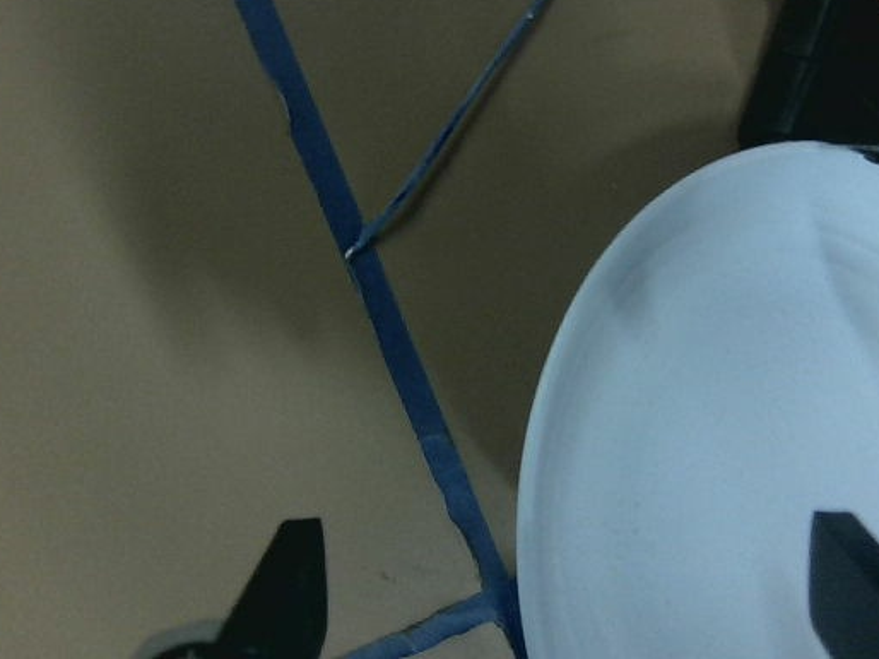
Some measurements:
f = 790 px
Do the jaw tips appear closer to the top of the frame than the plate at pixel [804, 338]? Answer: No.
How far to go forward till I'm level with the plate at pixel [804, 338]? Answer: ~78 mm.
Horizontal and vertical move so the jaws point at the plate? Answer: 77 mm right; 23 mm up.
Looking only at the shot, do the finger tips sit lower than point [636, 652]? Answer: No.
